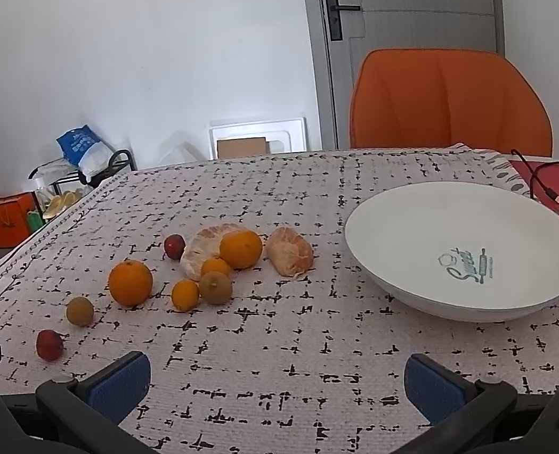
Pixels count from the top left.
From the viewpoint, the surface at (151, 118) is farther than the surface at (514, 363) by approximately 172.5cm.
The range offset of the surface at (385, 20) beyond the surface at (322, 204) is 108.7cm.
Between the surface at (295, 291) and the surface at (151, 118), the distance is 186.2cm.
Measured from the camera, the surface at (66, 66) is 184.6cm away.
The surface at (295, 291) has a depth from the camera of 32.1cm.
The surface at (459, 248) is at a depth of 33.6cm.
